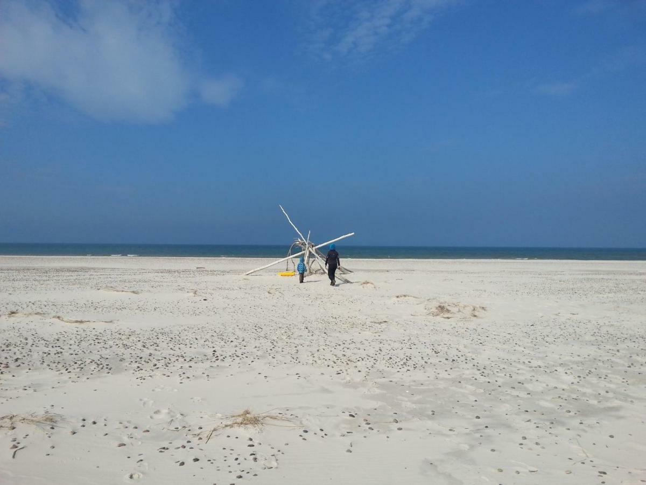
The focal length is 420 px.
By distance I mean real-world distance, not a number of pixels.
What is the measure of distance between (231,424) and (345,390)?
1.89 meters

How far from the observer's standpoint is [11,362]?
22.6 feet

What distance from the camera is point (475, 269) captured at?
1352 inches

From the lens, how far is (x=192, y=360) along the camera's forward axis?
23.8 feet

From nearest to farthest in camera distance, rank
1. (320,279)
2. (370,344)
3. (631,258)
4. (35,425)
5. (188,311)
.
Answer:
(35,425), (370,344), (188,311), (320,279), (631,258)

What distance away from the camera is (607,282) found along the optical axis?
74.3 feet

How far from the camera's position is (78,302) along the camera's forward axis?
43.9ft

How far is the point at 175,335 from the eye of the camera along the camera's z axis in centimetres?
909

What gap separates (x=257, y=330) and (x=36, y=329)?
4.86m

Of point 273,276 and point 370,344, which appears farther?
point 273,276

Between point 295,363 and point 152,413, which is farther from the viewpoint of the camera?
point 295,363

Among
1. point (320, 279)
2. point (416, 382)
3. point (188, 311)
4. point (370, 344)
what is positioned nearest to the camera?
point (416, 382)

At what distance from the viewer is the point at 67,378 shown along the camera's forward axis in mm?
6242

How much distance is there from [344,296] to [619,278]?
19.1 metres

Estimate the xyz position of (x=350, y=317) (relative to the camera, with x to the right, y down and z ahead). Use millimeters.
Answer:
(769, 2084, 11633)

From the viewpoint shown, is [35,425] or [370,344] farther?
[370,344]

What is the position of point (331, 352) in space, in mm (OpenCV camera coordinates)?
(159, 2093, 7973)

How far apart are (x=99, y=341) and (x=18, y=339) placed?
5.29ft

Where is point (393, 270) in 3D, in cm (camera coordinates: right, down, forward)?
(545, 219, 3250)

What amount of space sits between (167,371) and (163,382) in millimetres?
511

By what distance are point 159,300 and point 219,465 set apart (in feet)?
36.3

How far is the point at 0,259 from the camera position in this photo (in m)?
42.7

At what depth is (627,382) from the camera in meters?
6.52
